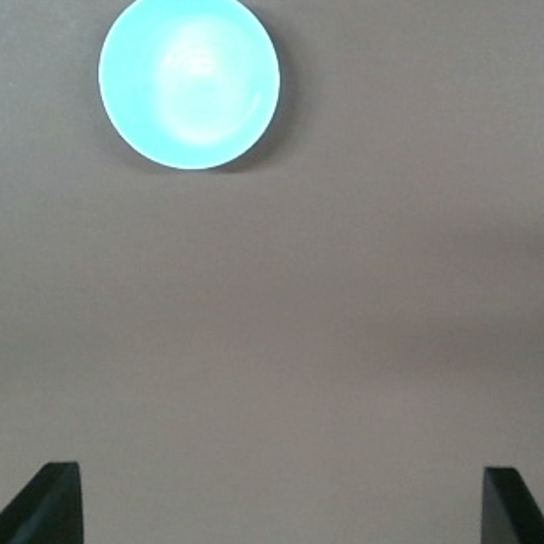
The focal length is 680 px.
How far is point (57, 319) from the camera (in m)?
0.525
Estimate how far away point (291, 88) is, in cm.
49.5
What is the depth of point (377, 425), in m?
0.543
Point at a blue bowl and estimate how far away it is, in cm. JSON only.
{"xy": [189, 78], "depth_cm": 48.8}
